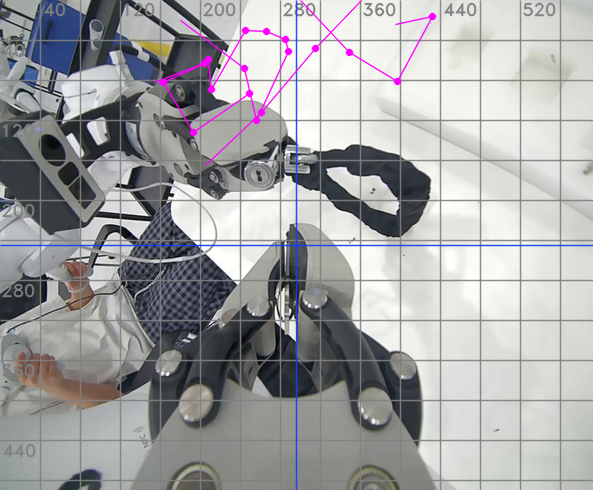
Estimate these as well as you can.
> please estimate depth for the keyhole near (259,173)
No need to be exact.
14 cm
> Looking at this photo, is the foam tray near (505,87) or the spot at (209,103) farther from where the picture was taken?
The foam tray near (505,87)
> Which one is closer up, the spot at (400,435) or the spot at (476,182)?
The spot at (400,435)
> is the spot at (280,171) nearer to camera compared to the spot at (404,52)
Yes
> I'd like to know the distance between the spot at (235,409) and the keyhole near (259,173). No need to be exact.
12 cm
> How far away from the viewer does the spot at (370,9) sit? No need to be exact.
35 cm
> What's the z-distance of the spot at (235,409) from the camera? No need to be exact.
6 cm
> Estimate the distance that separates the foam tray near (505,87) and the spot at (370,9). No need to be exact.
26 cm
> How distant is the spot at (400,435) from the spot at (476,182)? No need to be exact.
34 cm
